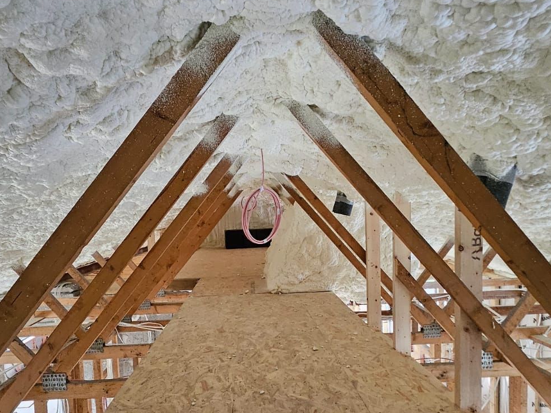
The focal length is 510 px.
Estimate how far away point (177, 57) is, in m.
1.642
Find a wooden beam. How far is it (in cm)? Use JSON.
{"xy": [426, 252], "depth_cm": 210.5}
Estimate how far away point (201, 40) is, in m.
1.618
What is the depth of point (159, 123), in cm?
155.4
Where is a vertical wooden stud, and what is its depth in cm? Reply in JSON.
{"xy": [463, 320], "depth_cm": 208.7}
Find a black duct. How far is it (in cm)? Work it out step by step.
Location: (494, 179)
Edge pixels: (471, 158), (510, 192)
Apparent size = sqrt((510 - 471)**2 + (192 - 158)**2) = 52 px
True size ~ 21.5 cm
Distance from the camera = focal length * true size / apparent size = 510 * 21.5 / 52 = 210.9 cm
